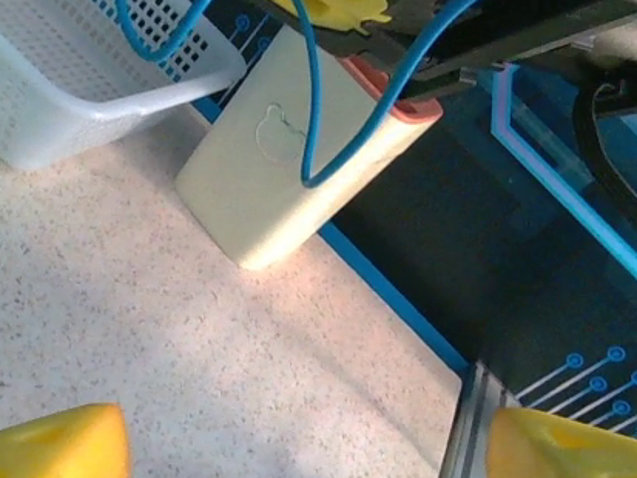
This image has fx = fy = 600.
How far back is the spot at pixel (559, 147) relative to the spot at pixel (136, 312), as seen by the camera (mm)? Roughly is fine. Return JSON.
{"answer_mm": 187}
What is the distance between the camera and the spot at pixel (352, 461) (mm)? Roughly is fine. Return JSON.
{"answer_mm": 478}
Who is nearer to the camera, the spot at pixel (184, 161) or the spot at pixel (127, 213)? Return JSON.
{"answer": "spot at pixel (127, 213)"}
